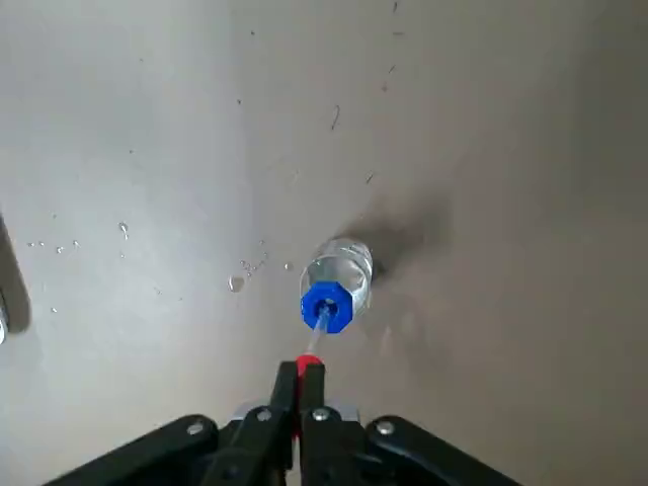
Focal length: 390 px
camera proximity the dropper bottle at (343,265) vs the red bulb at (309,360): The red bulb
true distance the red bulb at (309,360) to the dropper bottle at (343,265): 15.1 cm
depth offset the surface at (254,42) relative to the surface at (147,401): -10.4 cm
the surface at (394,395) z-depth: 39.2 cm
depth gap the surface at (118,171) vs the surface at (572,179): 5.0 cm
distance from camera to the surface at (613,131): 31.0 cm
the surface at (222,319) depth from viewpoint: 39.6 cm
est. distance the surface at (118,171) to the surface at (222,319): 17.4 cm
